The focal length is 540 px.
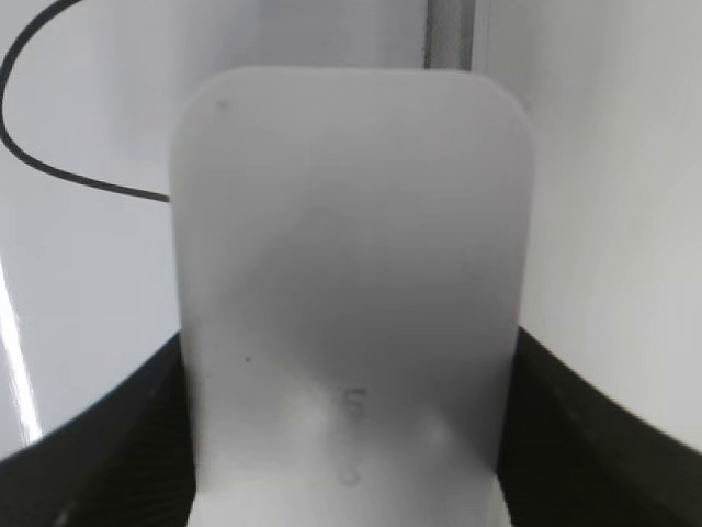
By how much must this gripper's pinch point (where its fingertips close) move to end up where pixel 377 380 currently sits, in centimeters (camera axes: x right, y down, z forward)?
(0.6, 0.1, -1.5)

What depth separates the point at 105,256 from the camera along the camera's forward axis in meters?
0.19

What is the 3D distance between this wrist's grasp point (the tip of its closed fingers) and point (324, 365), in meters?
0.02

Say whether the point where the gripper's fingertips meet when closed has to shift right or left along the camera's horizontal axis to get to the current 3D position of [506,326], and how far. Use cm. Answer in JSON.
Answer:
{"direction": "right", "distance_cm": 3.1}

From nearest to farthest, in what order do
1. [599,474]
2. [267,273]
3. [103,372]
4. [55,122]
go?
[599,474]
[267,273]
[55,122]
[103,372]

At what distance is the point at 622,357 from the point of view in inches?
8.36

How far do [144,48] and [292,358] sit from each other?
118 mm

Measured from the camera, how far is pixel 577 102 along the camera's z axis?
181 millimetres

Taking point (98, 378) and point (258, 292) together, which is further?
point (98, 378)

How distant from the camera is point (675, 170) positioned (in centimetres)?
18.9

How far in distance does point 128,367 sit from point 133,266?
0.135 ft

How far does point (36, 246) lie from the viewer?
18.8 cm

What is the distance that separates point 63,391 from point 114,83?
117 millimetres

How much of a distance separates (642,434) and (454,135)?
0.05 m

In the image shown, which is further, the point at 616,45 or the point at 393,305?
the point at 616,45

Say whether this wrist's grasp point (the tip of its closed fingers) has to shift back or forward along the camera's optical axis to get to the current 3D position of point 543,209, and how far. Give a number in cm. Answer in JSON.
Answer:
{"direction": "forward", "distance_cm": 7.0}

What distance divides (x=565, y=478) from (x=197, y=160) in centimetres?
7.6

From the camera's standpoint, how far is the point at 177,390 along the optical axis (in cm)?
9.2

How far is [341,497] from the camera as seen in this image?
11.3 centimetres

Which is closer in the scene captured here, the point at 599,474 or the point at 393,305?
the point at 599,474

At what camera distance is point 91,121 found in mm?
175

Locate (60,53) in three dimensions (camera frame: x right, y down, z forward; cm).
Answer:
(-9.1, -5.9, 16.8)

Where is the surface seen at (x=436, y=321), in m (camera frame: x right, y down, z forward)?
(0.016, 0.015, 0.103)

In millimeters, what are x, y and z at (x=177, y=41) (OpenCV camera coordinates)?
(-55, -63, 168)

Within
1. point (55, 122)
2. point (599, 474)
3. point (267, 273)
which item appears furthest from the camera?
point (55, 122)

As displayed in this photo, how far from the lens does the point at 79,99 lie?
6.80 inches

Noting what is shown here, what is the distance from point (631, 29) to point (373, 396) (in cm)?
14.6
